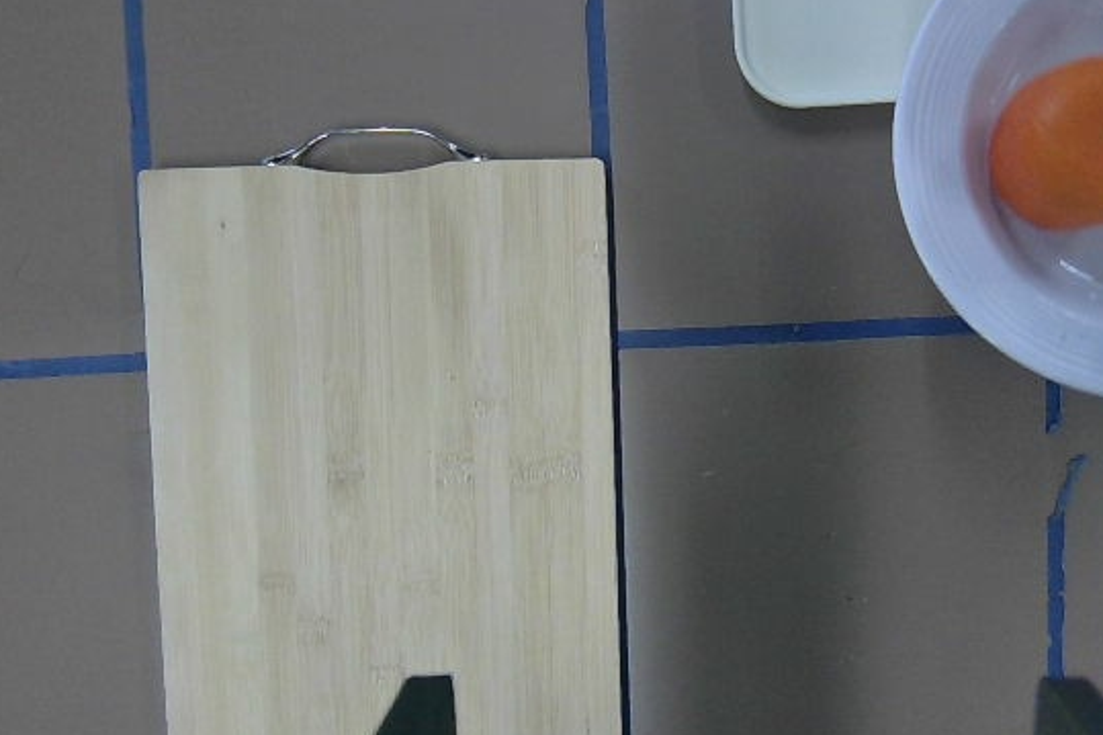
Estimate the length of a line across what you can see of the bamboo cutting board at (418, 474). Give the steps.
True size ≈ 24.0 cm
Endpoints: (155, 483), (613, 469)
Size in pixels = √((613 - 155)² + (483 - 469)²) = 458 px
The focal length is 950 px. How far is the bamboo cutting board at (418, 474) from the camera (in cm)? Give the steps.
Distance from the camera = focal length · true size / size in pixels = 950 · 24.0 / 458 = 49.8 cm
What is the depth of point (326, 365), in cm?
49.5
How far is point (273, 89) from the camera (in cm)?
49.8
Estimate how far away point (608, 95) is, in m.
0.500
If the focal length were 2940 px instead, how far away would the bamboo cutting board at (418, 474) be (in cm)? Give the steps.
Distance from the camera = focal length · true size / size in pixels = 2940 · 24.0 / 458 = 154.1 cm
